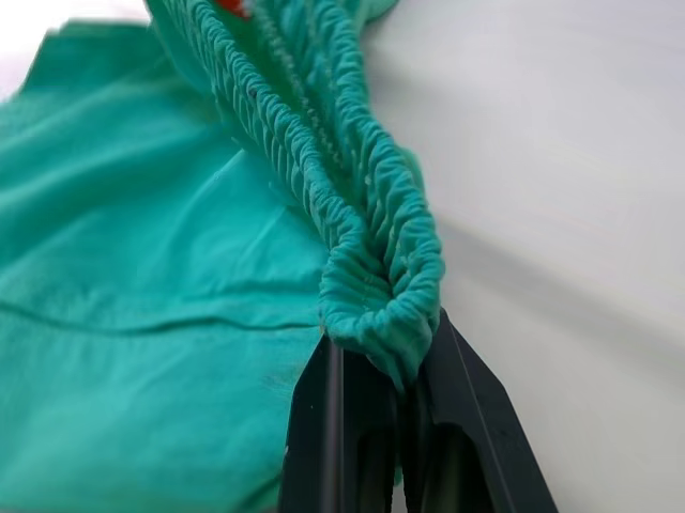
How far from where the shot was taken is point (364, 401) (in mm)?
60

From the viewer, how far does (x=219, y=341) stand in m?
0.117

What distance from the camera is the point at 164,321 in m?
0.125

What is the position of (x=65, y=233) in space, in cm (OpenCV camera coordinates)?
(-10.0, -0.9, 15.3)

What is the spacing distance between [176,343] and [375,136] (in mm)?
83

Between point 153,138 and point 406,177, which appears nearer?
point 406,177

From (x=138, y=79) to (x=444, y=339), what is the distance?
195 millimetres

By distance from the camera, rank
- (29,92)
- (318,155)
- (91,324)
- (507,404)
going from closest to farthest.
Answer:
(507,404)
(318,155)
(91,324)
(29,92)

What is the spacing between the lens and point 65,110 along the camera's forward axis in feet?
0.620

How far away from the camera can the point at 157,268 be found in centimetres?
13.8

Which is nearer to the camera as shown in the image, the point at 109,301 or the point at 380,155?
the point at 380,155

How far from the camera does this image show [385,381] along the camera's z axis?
0.207ft

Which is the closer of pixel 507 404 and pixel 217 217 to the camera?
pixel 507 404

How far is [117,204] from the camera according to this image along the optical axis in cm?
15.8

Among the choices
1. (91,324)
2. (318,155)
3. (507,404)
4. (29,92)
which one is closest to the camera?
(507,404)

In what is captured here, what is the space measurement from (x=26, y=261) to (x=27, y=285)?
0.44 inches

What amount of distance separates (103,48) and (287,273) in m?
0.168

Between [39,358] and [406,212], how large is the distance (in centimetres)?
12.5

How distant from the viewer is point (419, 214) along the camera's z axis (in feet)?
0.231

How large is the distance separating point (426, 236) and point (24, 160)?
0.604ft

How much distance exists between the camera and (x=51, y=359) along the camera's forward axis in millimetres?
128

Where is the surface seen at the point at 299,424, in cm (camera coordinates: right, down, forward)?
(-0.5, 2.3, 5.8)

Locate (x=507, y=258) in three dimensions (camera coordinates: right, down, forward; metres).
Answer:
(0.056, 0.000, 0.141)
